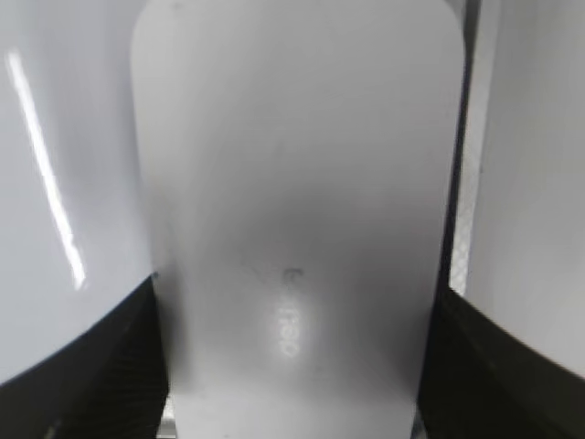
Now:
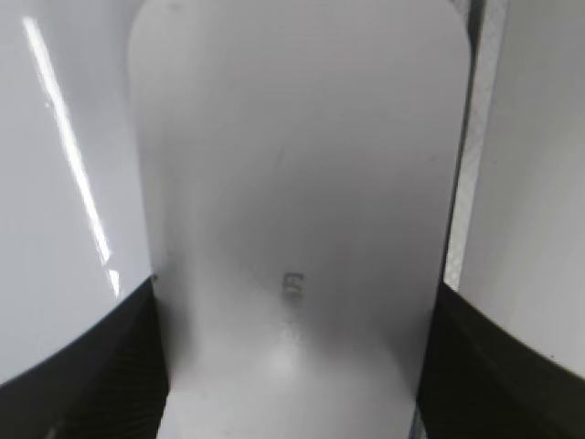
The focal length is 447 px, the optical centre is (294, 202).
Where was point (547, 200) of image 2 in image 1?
out of view
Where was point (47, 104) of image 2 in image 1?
out of view
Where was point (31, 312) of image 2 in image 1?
out of view
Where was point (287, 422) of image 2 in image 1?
out of view
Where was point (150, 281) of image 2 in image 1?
on the gripper
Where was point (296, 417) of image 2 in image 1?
out of view
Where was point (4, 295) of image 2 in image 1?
out of view
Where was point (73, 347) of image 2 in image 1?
on the gripper
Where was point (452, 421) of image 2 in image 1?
on the gripper
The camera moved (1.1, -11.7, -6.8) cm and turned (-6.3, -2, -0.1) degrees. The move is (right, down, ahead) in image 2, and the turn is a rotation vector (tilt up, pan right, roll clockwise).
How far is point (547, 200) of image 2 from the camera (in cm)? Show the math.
Same point in image 1: out of view, so can't triangulate
Estimated depth ≈ 13.6 cm
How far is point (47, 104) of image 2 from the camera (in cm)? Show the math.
Same point in image 1: out of view, so can't triangulate
Estimated depth ≈ 13.8 cm
